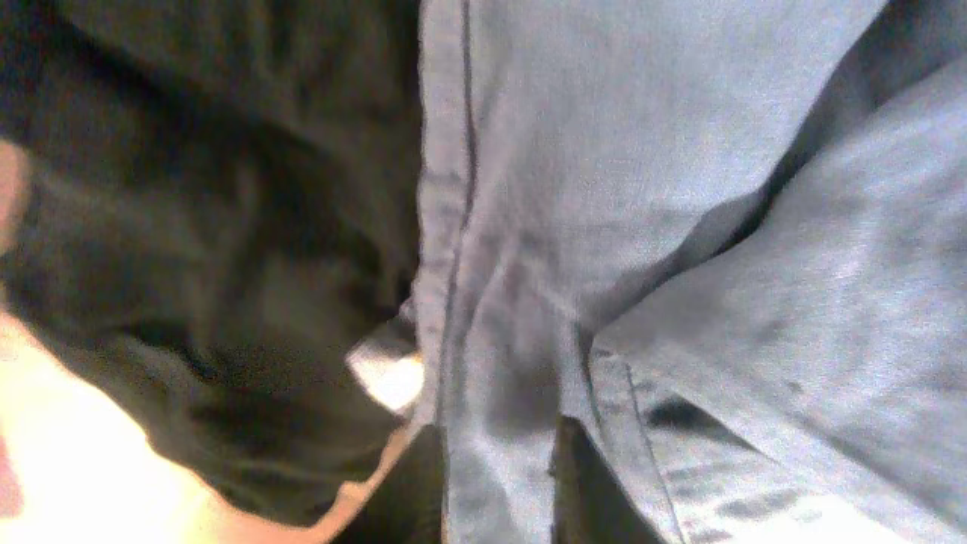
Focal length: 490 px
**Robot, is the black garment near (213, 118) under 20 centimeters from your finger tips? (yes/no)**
Yes.

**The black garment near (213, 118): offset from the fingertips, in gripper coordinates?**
7.4 centimeters to the left, then 5.3 centimeters up, then 6.7 centimeters forward.

